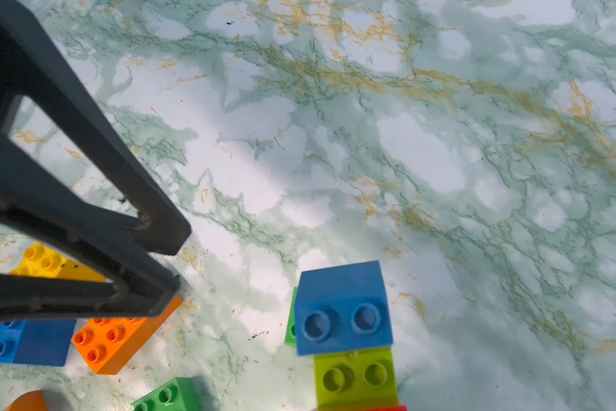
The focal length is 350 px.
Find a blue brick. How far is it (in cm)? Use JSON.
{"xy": [341, 308], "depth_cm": 10.8}
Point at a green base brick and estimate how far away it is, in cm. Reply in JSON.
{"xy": [168, 410], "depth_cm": 21.4}
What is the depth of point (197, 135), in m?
0.30
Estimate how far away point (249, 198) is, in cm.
27.7
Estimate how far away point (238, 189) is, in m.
0.28
